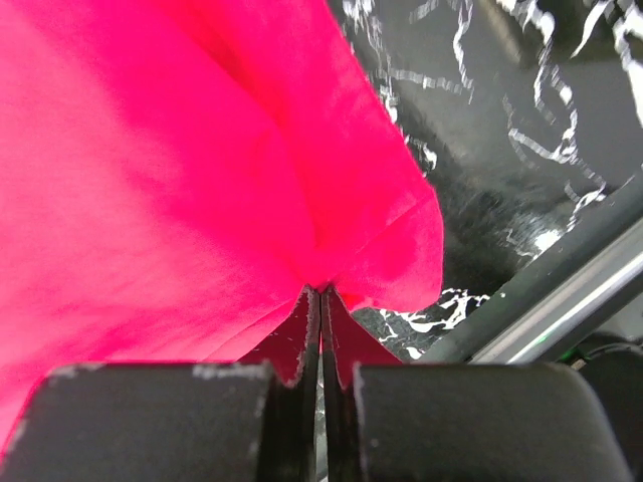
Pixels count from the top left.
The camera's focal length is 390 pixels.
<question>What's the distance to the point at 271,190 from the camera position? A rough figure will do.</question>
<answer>16 centimeters.</answer>
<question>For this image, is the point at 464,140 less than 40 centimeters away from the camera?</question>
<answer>Yes.</answer>
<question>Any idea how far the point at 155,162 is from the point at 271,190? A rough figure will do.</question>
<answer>5 centimeters.</answer>
